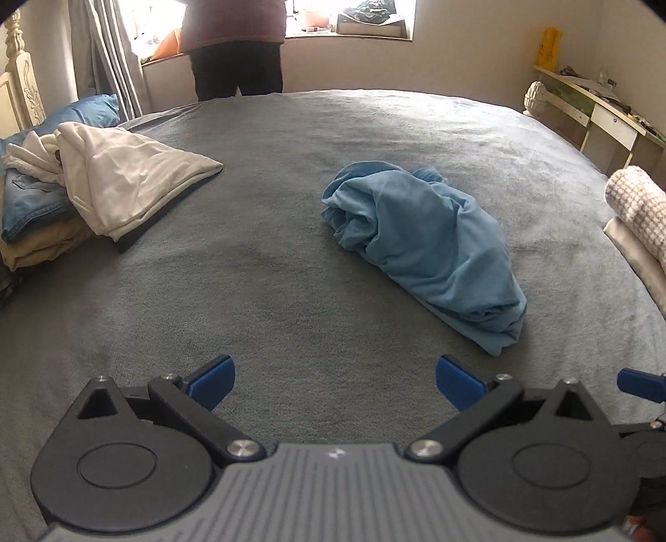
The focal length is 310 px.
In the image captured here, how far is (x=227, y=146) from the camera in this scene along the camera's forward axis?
20.62 inches

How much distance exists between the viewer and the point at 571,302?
11.82 inches

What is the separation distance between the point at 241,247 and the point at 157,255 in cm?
11.3

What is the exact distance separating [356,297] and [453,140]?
0.46 m

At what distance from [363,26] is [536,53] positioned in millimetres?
920

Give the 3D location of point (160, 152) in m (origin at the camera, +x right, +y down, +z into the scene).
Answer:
(-0.289, -0.212, 0.416)

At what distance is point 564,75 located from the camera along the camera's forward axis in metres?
1.06

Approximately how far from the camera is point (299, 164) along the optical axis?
1.545 feet

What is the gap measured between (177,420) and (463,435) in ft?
0.24

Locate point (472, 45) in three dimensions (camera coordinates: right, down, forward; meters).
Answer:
(0.654, -1.156, 1.082)

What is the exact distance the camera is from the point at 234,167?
0.47 m

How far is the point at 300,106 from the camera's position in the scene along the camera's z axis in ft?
2.18

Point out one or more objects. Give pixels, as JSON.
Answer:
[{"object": "tan garment", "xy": [38, 246]}]

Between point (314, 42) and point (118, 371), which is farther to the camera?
point (314, 42)

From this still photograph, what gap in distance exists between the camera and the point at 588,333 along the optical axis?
0.27 meters

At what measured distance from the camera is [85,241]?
1.207 feet

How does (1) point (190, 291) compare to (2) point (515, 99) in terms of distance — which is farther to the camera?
(2) point (515, 99)

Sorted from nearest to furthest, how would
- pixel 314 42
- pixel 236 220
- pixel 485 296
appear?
pixel 485 296, pixel 236 220, pixel 314 42
